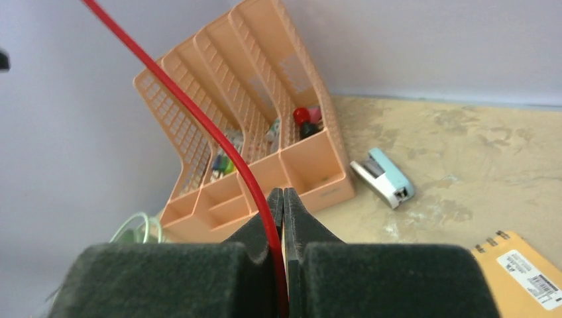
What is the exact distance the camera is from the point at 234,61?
0.618 m

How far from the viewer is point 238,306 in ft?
0.117

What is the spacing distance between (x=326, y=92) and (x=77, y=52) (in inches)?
21.38

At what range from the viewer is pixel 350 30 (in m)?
0.536

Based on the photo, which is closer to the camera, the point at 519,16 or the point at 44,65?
the point at 519,16

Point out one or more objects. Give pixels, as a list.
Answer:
- red cord [199,116]

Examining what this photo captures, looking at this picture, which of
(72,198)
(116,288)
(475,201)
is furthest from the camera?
(72,198)

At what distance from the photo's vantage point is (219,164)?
0.555 m

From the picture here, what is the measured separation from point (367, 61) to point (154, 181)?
0.602 metres

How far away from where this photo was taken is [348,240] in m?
0.381

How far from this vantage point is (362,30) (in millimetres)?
518

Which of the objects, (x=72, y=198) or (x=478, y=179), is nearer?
(x=478, y=179)

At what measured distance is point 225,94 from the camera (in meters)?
0.551

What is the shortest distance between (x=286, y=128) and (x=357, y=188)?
180 millimetres

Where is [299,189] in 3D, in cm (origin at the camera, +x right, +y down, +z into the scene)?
(2.1, 4.0, 46.1)

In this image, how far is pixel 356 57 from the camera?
57.6 cm

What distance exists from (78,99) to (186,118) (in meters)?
0.232

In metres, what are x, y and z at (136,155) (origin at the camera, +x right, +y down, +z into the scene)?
(-0.379, -0.021, 0.725)
